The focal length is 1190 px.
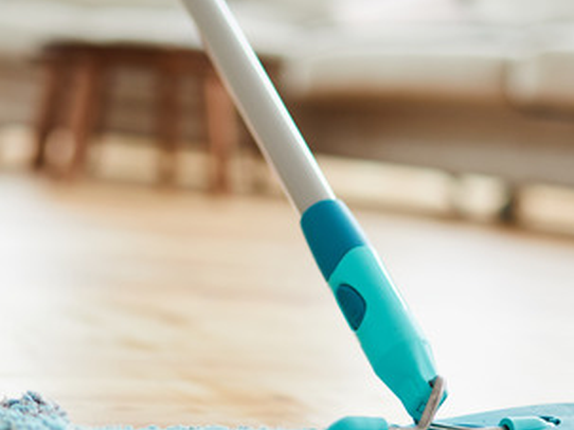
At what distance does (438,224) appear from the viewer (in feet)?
8.14

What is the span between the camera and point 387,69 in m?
2.87

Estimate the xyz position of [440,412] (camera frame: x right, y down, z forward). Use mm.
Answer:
(86, 112, 692)

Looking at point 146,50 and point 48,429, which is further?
point 146,50

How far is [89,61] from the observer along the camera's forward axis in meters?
2.72

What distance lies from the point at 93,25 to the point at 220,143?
0.86 metres

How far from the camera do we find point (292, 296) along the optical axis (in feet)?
3.76

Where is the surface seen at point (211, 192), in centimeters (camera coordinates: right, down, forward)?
(-17, -5, 272)

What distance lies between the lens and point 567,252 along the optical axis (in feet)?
6.74

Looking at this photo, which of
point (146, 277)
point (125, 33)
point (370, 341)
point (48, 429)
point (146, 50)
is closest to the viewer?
point (48, 429)

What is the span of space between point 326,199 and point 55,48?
2.32m

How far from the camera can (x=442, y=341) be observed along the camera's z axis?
0.94 metres

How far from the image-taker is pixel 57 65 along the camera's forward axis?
9.49 ft

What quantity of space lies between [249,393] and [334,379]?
89 millimetres

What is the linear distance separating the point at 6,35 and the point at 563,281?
78.5 inches

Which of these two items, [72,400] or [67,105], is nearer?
[72,400]

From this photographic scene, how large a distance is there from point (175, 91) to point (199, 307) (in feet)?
6.51

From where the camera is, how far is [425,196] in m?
3.82

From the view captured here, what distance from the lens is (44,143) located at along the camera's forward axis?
9.73 ft

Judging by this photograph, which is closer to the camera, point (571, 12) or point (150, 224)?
point (150, 224)

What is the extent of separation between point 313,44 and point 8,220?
6.03ft

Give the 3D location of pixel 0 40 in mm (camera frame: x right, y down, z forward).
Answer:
(-762, -466, 3120)

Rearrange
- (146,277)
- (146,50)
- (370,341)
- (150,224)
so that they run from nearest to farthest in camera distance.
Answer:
(370,341) → (146,277) → (150,224) → (146,50)
